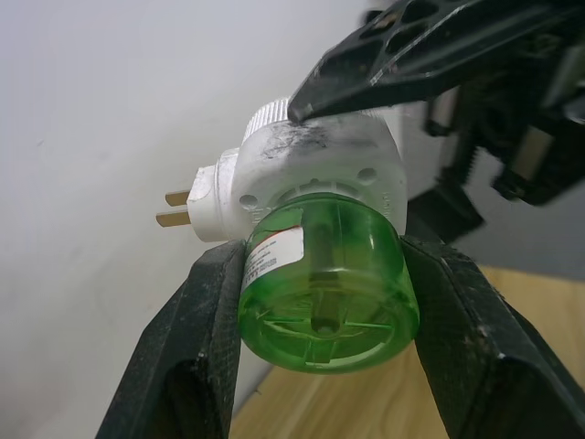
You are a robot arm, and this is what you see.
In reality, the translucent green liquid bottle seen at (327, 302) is thirty-six millimetres wide.
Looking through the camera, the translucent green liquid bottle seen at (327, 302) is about seventy-five millimetres away.
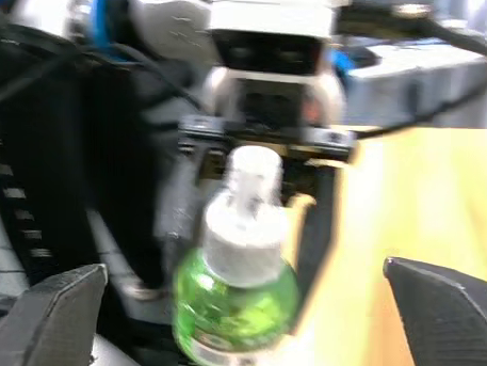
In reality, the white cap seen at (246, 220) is twenty-five millimetres wide.
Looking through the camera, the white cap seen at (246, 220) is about one hundred twenty-four millimetres away.
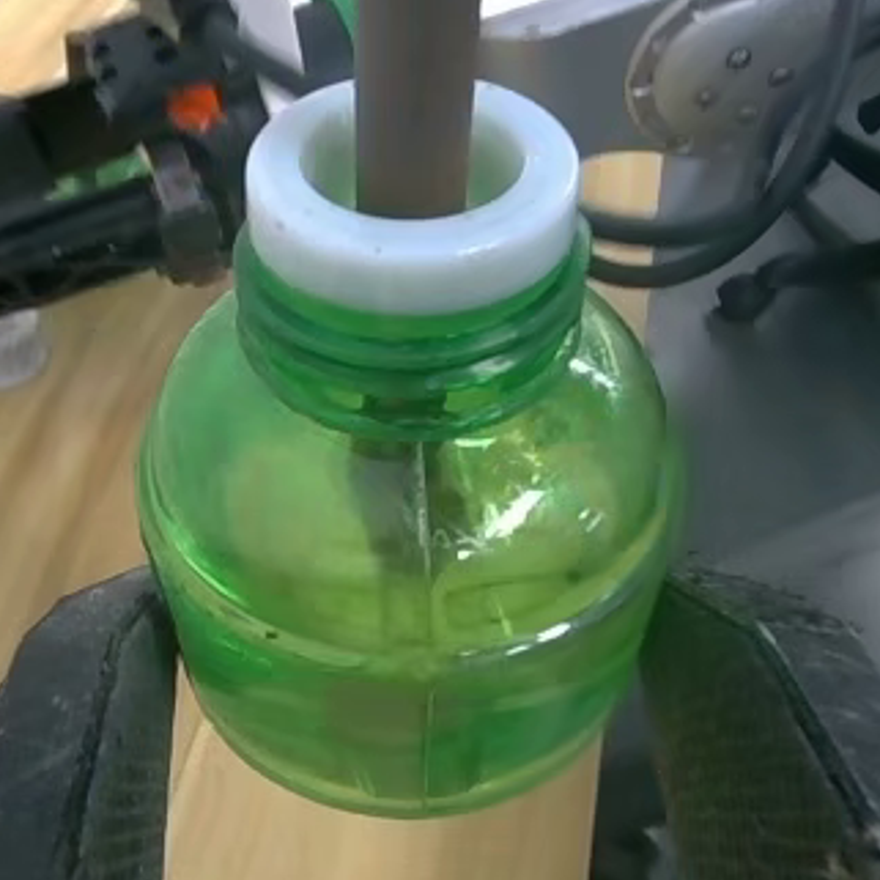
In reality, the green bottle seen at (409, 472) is forty-two millimetres wide.
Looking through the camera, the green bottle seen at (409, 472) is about seventy-five millimetres away.
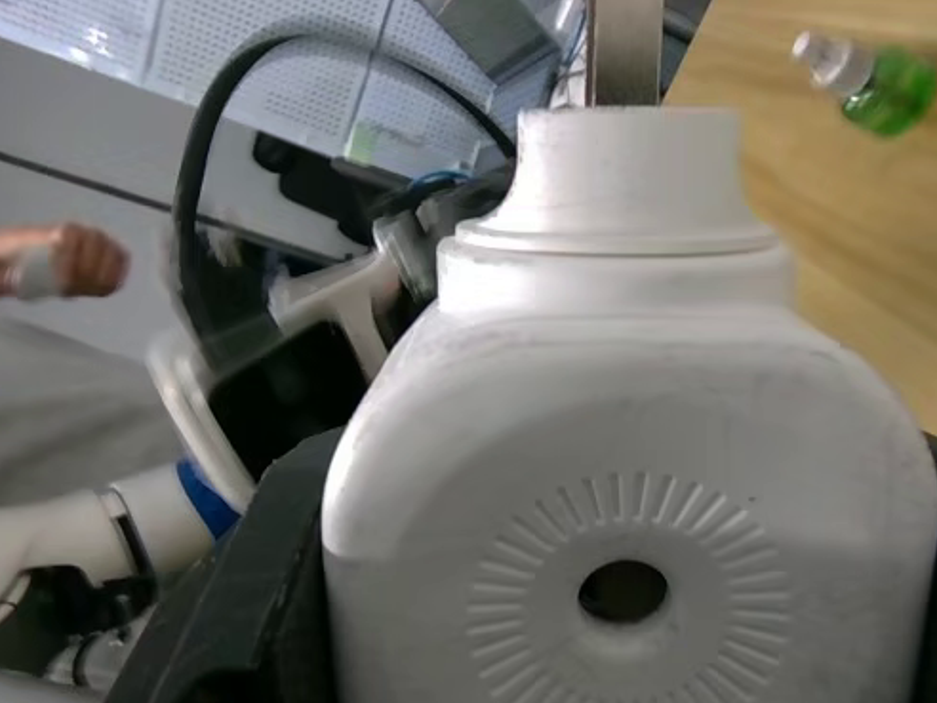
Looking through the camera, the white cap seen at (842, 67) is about three hundred ninety-five millimetres away.
